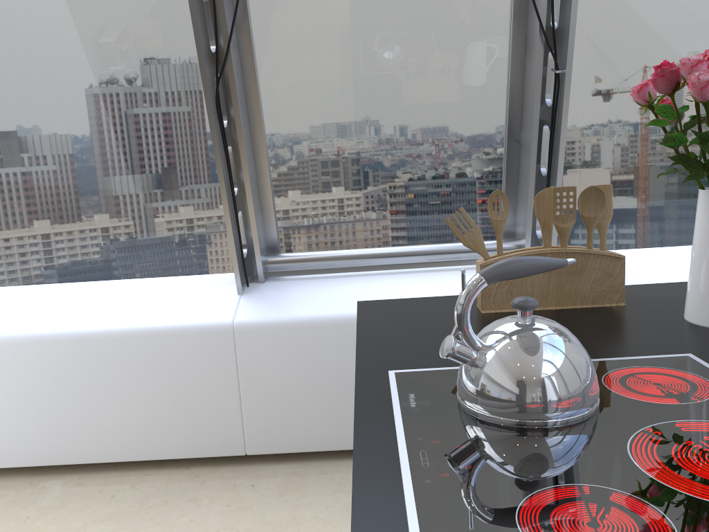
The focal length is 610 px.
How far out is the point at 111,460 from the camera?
2603 mm

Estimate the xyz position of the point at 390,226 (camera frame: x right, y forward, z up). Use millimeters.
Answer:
(171, 2882, 184)

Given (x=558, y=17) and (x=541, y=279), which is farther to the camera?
(x=558, y=17)

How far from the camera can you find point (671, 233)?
2.90 metres

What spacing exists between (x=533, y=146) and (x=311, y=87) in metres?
0.96

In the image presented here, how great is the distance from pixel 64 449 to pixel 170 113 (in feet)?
4.90

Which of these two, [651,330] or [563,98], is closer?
[651,330]

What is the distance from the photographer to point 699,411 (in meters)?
0.90

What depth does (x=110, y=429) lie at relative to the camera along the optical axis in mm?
2578

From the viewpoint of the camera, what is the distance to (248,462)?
2643 mm

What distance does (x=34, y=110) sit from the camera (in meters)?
2.64

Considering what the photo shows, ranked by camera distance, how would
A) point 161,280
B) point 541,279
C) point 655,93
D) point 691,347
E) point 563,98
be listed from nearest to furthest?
point 691,347 → point 655,93 → point 541,279 → point 563,98 → point 161,280

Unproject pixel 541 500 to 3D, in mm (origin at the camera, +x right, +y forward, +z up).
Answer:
(211, 694, -265)

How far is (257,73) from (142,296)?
3.59 ft

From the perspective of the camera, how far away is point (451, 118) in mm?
2661

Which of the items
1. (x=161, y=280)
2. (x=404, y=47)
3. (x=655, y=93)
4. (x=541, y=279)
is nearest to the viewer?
(x=655, y=93)

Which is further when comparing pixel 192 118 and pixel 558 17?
pixel 192 118

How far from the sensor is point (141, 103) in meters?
2.63

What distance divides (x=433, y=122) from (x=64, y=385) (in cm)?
191

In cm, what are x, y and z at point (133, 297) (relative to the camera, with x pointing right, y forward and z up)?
(-98, 273, -14)

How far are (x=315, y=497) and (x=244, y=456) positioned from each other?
498 mm

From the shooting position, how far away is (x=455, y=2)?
2.46 metres

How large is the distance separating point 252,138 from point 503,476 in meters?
2.18
